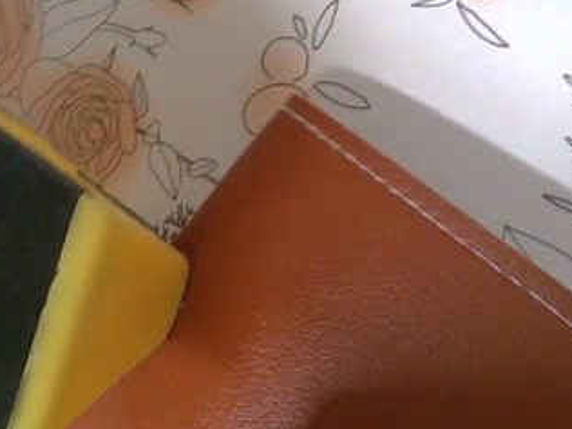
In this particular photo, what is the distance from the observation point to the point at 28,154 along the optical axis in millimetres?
74

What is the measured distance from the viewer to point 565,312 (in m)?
0.092

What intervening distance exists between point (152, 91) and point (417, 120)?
0.053m

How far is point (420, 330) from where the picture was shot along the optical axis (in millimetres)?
98

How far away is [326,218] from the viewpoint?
4.22 inches

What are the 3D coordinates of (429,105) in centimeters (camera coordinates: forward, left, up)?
(12.2, -2.4, 1.9)

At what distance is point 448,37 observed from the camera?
0.123 meters

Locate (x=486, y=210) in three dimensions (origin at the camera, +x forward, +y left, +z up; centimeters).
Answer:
(11.6, -3.2, 0.1)

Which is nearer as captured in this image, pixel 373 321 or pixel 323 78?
pixel 373 321

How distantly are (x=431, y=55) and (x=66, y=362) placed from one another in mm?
79

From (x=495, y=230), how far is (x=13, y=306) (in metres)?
0.074

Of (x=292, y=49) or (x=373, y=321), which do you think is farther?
(x=292, y=49)

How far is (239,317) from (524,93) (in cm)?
5.9

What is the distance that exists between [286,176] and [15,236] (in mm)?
48

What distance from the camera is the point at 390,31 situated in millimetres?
127

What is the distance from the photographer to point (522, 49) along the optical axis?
119 mm

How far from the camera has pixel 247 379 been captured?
0.109 metres

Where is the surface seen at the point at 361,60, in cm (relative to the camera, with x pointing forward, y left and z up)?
(12.8, -1.3, 2.8)

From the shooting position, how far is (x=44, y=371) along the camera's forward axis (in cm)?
8.2
